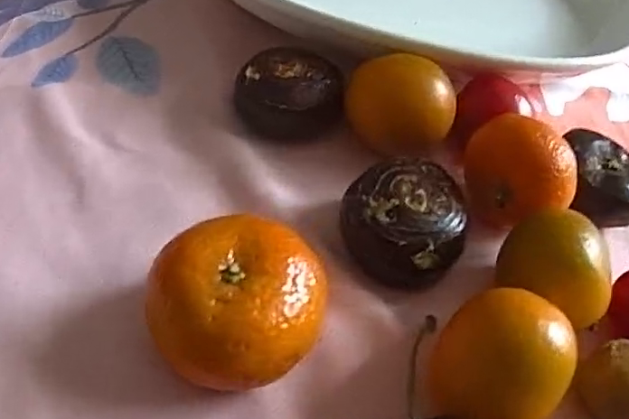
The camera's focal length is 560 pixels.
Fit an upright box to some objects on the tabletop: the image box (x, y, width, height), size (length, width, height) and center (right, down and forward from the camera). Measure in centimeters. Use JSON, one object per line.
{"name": "dark brown water chestnut", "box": [340, 158, 128, 132], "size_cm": [3.5, 3.4, 2.0], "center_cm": [2.5, 0.6, 16.2]}

